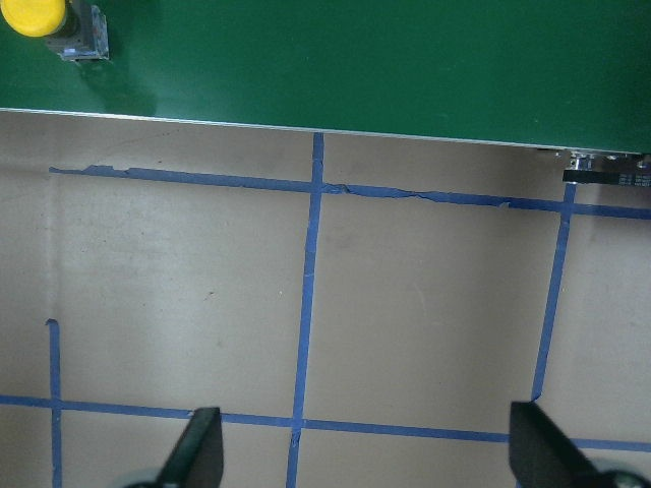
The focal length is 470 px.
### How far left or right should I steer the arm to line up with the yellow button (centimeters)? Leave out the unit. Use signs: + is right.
-20.1

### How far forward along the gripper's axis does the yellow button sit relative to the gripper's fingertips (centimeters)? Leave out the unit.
16.1

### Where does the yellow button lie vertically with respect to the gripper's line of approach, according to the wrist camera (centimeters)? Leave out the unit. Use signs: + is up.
18.6

